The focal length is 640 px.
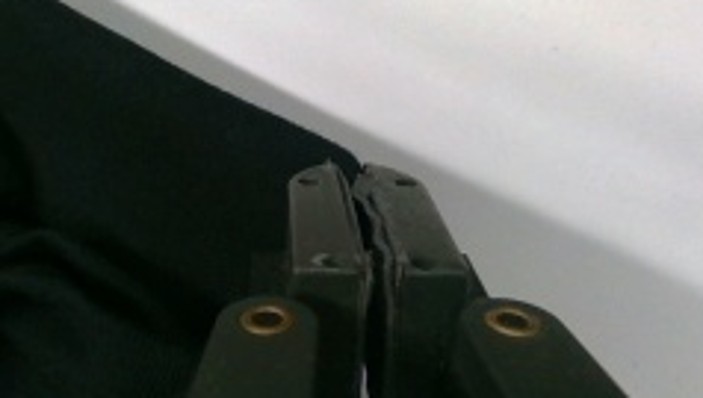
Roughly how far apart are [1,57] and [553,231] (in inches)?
7.48

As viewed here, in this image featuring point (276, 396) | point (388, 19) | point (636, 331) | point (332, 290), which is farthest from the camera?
point (388, 19)

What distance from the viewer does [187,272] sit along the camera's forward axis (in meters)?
0.179

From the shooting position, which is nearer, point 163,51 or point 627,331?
point 627,331

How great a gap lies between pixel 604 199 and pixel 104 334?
14.5cm

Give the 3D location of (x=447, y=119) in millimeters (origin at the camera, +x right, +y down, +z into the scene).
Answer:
(30, -25, 205)

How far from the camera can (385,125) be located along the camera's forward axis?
0.679 feet

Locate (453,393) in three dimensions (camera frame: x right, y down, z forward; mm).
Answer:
(11, 21, 72)

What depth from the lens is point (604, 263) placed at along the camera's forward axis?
18.2 cm

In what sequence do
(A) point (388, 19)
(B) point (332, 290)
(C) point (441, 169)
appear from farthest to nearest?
(A) point (388, 19) → (C) point (441, 169) → (B) point (332, 290)

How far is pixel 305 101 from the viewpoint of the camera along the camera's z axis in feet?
0.704

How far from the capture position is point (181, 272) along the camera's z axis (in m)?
0.179

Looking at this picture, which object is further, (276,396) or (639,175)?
(639,175)

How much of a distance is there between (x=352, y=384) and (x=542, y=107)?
0.142 meters

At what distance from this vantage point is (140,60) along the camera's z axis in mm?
199

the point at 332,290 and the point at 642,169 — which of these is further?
the point at 642,169

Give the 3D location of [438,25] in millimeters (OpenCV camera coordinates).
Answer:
(29, -59, 219)

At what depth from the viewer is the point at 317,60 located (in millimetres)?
220

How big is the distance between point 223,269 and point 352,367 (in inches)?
3.89

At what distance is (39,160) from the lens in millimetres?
200

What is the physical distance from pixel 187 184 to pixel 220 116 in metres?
0.022

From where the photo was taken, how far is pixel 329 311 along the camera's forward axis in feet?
0.268

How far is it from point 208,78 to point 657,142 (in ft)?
0.474
